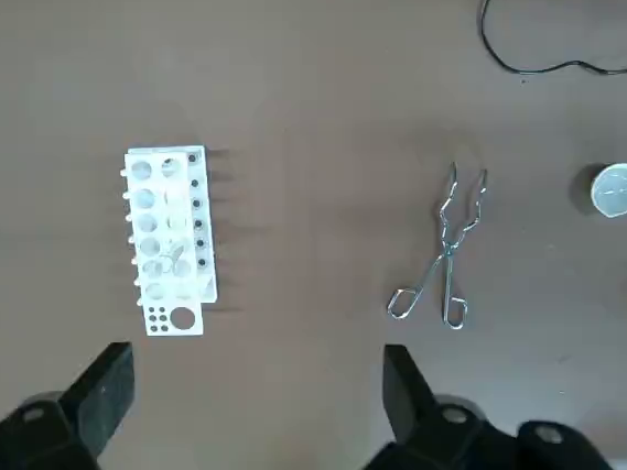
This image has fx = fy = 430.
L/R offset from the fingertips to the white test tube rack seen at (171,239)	Left 12.7 centimetres.
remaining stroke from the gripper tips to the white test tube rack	33.5 centimetres.
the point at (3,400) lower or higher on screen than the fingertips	Lower.
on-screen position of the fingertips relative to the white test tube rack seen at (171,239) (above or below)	Below.
